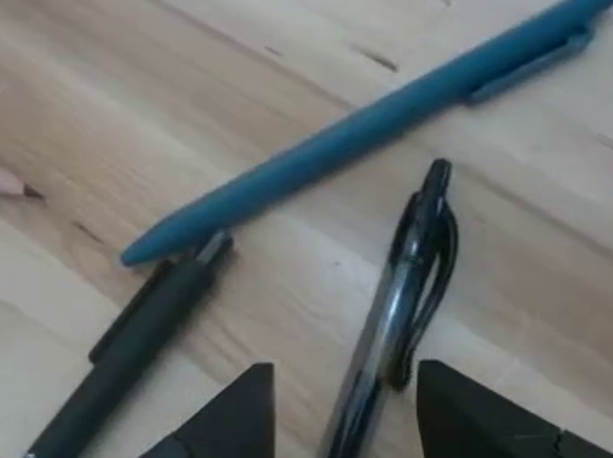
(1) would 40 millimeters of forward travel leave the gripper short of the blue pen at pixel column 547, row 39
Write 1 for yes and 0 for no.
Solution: 1
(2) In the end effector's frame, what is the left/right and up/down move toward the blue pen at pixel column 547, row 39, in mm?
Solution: right by 54 millimeters and up by 64 millimeters
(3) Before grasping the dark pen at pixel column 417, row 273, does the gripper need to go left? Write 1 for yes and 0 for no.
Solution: 0
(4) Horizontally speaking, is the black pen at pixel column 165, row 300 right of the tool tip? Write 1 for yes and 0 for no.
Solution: 0
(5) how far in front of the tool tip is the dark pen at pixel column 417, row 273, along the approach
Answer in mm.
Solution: about 26 millimeters
